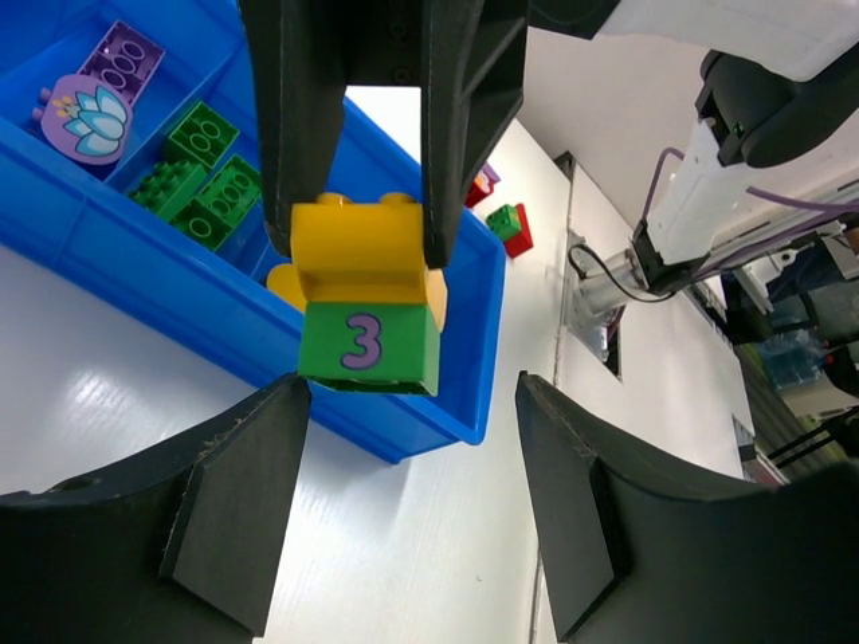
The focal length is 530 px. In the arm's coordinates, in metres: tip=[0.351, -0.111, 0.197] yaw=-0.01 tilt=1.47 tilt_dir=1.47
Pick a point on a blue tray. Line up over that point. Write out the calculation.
Blue tray: at (70, 220)
Spot straight below the gripper: (410, 388)
Gap right in the picture ≈ -0.096 m
Gap up in the picture ≈ 0.110 m
Picture right, in the arm's axes = (cos(yaw), sin(yaw)) = (cos(-0.01), sin(-0.01)) = (1.000, -0.010)
Picture up, in the arm's axes = (-sin(yaw), cos(yaw)) = (0.010, 1.000)
Move = gap right * picture right + gap up * picture up = -0.096 * (1.000, -0.010) + 0.110 * (0.010, 1.000) = (-0.095, 0.111) m
New position = tip + move = (0.351, -0.111) + (-0.095, 0.111) = (0.256, 0.000) m
Distance to move = sqrt((-0.095)^2 + 0.111^2) = 0.146 m
Lined up before the move (within 0.02 m)? 0.146 >= 0.02, so no
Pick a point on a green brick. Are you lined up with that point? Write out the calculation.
Green brick: at (346, 358)
Spot straight below the gripper: (410, 388)
Gap right in the picture ≈ -0.024 m
Gap up in the picture ≈ -0.001 m
Picture right, in the arm's axes = (cos(yaw), sin(yaw)) = (cos(-0.01), sin(-0.01)) = (1.000, -0.010)
Picture up, in the arm's axes = (-sin(yaw), cos(yaw)) = (0.010, 1.000)
Move = gap right * picture right + gap up * picture up = -0.024 * (1.000, -0.010) + (-0.001) * (0.010, 1.000) = (-0.024, -0.001) m
New position = tip + move = (0.351, -0.111) + (-0.024, -0.001) = (0.327, -0.112) m
Distance to move = sqrt((-0.024)^2 + (-0.001)^2) = 0.024 m
Lined up (within 0.02 m)? 0.024 >= 0.02, so no
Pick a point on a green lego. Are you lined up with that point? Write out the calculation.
Green lego: at (201, 140)
Spot straight below the gripper: (410, 388)
Gap right in the picture ≈ -0.052 m
Gap up in the picture ≈ 0.229 m
Picture right, in the arm's axes = (cos(yaw), sin(yaw)) = (cos(-0.01), sin(-0.01)) = (1.000, -0.010)
Picture up, in the arm's axes = (-sin(yaw), cos(yaw)) = (0.010, 1.000)
Move = gap right * picture right + gap up * picture up = -0.052 * (1.000, -0.010) + 0.229 * (0.010, 1.000) = (-0.050, 0.230) m
New position = tip + move = (0.351, -0.111) + (-0.050, 0.230) = (0.301, 0.119) m
Distance to move = sqrt((-0.050)^2 + 0.230^2) = 0.235 m
Lined up (within 0.02 m)? 0.235 >= 0.02, so no
